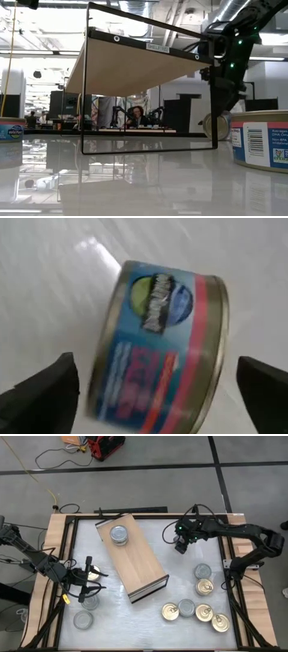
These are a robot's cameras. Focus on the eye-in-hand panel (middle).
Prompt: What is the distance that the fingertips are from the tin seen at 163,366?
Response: 22 mm

